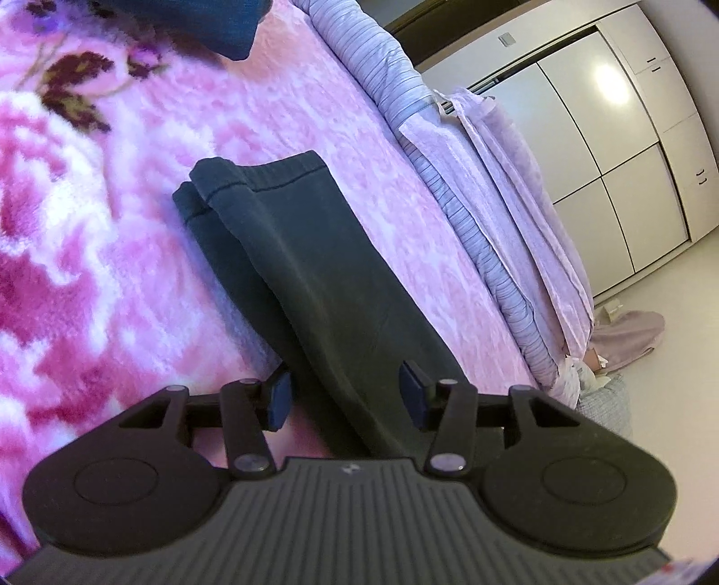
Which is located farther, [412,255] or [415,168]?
[415,168]

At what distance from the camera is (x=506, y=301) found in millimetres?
742

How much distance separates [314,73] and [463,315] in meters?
0.452

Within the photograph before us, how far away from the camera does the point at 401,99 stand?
0.656 meters

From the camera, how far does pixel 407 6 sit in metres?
2.579

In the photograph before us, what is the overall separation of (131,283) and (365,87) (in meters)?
0.760

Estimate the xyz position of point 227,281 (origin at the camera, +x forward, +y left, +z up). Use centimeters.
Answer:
(13.8, 5.4, 0.4)

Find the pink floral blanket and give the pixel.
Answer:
(112, 270)

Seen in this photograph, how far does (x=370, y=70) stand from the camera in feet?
2.155

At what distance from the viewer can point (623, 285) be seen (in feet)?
7.042

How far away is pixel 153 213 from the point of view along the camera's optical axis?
12.6 cm

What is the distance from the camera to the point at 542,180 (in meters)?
0.671

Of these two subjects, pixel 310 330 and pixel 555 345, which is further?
pixel 555 345

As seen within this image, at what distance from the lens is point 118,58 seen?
5.05 inches

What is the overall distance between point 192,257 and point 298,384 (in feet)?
0.238

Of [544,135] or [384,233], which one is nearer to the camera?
[384,233]

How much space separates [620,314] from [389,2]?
3691mm

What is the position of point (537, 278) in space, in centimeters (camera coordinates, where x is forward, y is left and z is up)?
(71.6, -43.9, 3.0)
